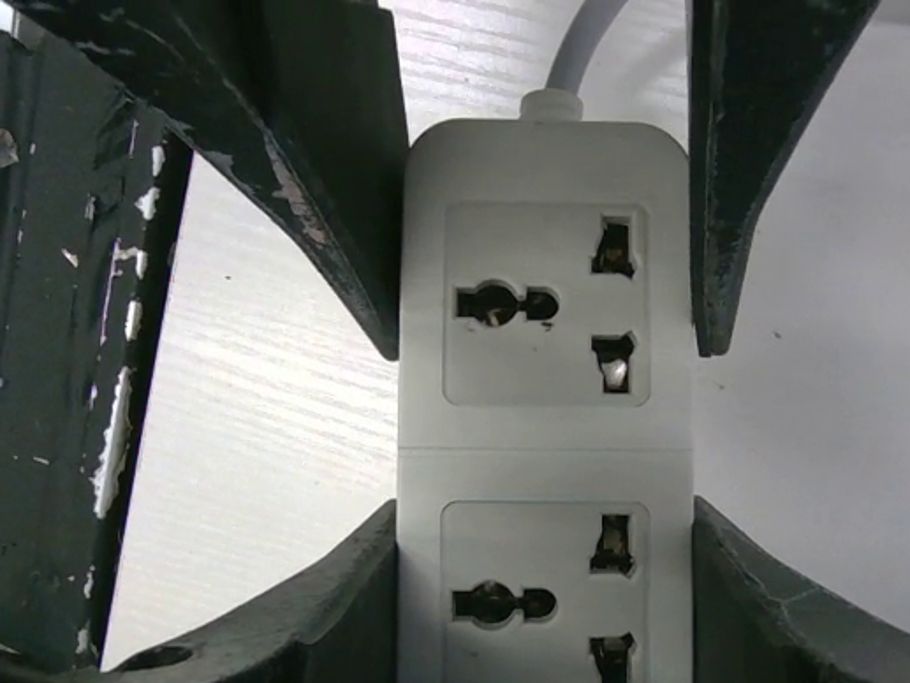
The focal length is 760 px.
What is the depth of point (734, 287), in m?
0.116
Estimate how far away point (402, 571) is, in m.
0.123
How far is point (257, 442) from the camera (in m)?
0.225
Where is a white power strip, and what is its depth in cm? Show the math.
Pixel: (546, 335)
Edge pixels: (398, 481), (690, 483)
Size in the image = sqrt((690 - 398)^2 + (483 - 481)^2) = 292 px
Physical size ≈ 4.6 cm
Depth = focal length * physical size / size in the image = 760 * 4.6 / 292 = 12.0 cm
